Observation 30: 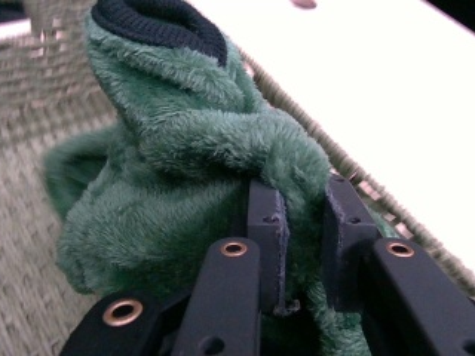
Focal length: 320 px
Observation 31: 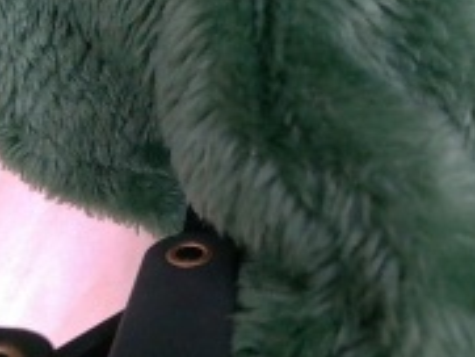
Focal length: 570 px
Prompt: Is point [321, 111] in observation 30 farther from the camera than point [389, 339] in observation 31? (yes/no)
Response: yes

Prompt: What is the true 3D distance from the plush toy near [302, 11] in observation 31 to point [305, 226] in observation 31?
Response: 27 millimeters

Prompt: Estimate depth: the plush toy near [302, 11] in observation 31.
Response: 69 millimeters

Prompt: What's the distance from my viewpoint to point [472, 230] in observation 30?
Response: 298 millimeters

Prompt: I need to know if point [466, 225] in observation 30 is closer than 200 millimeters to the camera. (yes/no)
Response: no

